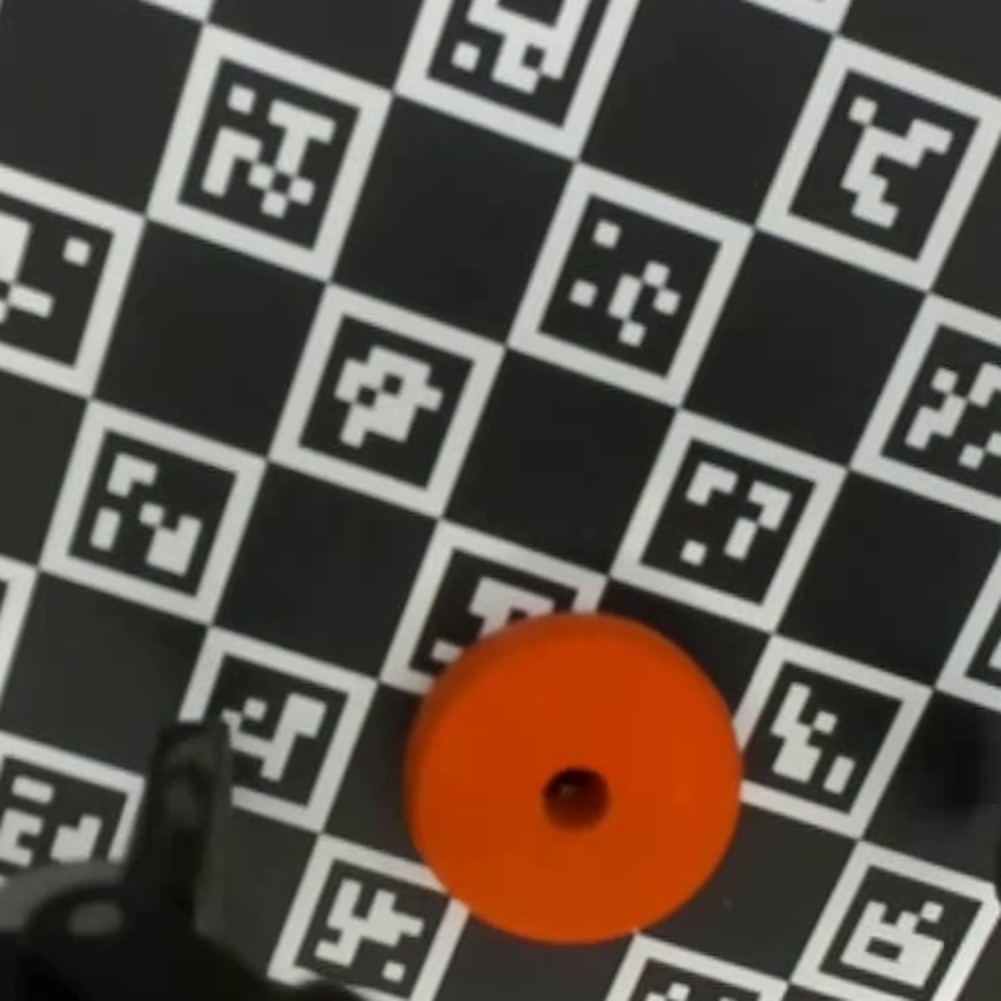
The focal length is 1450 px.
the orange disc at (x=572, y=883) how wide
Give it in cm. A rough figure will do.

4 cm

